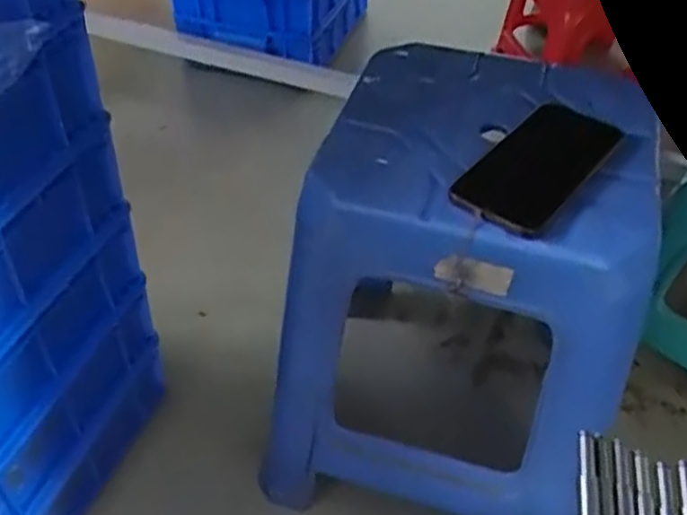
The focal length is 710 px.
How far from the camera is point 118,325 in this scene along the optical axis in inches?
28.31

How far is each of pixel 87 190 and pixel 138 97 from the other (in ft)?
2.039

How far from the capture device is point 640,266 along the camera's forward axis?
51.2 centimetres

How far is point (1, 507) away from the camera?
0.646m

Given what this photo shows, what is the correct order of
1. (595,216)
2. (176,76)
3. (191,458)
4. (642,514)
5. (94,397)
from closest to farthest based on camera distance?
(642,514), (595,216), (94,397), (191,458), (176,76)

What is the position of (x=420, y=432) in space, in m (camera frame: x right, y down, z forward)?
(0.101, 0.229, 0.924)

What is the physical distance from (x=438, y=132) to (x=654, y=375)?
0.512 metres

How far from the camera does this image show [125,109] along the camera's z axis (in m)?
1.160

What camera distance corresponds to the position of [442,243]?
0.514 metres

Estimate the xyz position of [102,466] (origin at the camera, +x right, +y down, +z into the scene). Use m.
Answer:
(-0.265, 0.230, 0.781)

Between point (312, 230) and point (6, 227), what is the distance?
0.230 meters

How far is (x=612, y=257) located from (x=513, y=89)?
21.6 centimetres

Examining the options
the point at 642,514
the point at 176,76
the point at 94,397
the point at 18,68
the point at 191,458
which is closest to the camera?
the point at 642,514

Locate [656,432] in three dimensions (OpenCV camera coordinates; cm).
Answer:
(38.6, 21.7, 87.3)

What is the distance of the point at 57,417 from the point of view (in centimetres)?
67.3

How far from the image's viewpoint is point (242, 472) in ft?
2.650

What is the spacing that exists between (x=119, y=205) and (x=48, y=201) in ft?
0.334

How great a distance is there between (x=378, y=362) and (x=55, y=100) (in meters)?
0.579

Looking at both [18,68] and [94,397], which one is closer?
[18,68]

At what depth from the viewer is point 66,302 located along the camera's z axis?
2.040 ft

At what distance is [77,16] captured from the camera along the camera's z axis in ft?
1.716

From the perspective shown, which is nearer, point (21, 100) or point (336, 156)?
point (21, 100)
